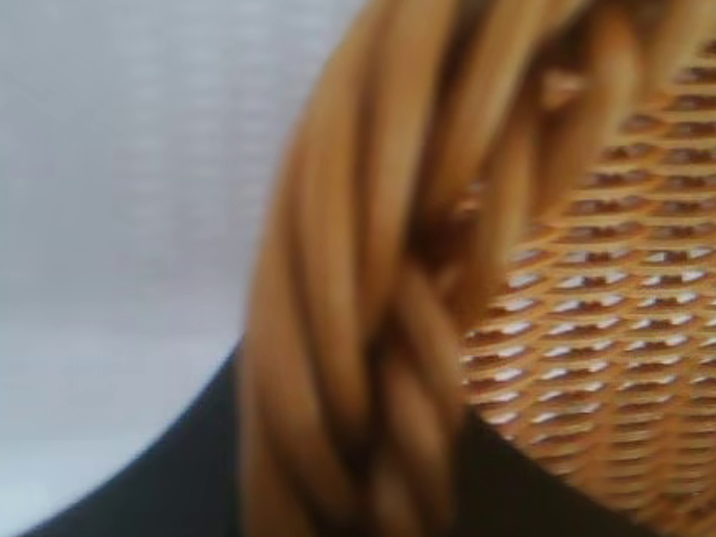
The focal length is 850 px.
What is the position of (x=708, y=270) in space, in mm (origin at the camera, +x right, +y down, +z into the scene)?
(73, 0, 180)

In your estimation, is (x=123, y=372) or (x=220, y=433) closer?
(x=220, y=433)

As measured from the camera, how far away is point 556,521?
69 mm

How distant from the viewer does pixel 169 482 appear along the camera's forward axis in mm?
77

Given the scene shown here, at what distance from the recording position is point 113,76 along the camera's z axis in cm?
17.5

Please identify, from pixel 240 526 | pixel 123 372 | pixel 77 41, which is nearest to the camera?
pixel 240 526

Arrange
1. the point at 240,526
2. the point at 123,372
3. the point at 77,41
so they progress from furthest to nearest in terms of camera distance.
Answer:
the point at 123,372 > the point at 77,41 > the point at 240,526

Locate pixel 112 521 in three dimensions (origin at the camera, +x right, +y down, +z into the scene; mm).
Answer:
(-20, 20, 69)

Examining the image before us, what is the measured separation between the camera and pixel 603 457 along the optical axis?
0.633ft

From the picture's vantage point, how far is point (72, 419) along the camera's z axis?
211mm

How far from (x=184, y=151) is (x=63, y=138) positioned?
0.085ft

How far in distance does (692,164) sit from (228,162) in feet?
0.322

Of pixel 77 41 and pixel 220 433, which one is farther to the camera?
pixel 77 41

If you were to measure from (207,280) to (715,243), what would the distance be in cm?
11.3

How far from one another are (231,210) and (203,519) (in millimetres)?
134

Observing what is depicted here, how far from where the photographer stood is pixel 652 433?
195 millimetres

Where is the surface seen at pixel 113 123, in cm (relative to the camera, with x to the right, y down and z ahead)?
(-5.3, -3.1, 18.0)

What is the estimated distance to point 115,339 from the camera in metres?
0.204

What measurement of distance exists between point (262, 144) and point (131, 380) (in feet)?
0.224

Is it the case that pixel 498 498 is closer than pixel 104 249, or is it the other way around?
pixel 498 498

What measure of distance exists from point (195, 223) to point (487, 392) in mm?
76

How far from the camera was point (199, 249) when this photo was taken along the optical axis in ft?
0.657

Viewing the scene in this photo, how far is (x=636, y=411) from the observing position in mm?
190
